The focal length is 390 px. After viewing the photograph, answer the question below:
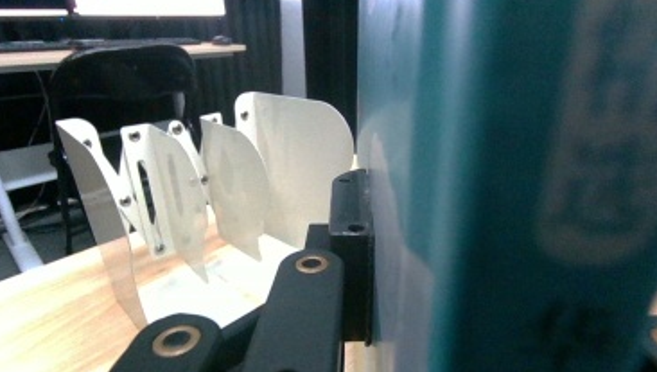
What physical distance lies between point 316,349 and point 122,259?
259 mm

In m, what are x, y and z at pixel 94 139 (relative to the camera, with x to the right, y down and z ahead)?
(-0.193, -0.039, 0.331)

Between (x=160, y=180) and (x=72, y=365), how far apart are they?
0.163m

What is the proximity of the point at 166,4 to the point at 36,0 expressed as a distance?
1.509 feet

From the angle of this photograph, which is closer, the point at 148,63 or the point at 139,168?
the point at 139,168

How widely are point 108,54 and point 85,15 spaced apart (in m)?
0.637

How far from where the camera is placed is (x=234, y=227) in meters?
0.403

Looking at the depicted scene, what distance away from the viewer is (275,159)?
424mm

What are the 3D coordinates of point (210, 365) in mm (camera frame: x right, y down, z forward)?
(-18, 27, 60)

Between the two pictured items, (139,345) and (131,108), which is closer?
(139,345)

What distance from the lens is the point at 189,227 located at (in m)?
0.365

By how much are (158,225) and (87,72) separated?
36.21 inches

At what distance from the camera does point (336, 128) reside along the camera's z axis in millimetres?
356

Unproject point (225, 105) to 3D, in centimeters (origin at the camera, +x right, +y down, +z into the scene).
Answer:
(-57.9, -45.6, 223.8)

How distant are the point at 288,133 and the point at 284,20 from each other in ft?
7.345

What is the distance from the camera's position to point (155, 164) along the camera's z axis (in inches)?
14.44

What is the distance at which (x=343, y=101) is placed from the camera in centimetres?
155.6

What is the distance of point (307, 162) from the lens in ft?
1.289

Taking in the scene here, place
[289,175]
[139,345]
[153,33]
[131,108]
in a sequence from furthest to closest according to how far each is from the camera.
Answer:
[153,33] > [131,108] > [289,175] > [139,345]

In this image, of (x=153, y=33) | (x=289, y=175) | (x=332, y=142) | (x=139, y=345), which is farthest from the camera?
(x=153, y=33)

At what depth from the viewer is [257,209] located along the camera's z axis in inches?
14.29

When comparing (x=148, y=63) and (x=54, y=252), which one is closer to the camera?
(x=148, y=63)

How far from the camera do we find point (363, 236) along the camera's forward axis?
0.091 metres
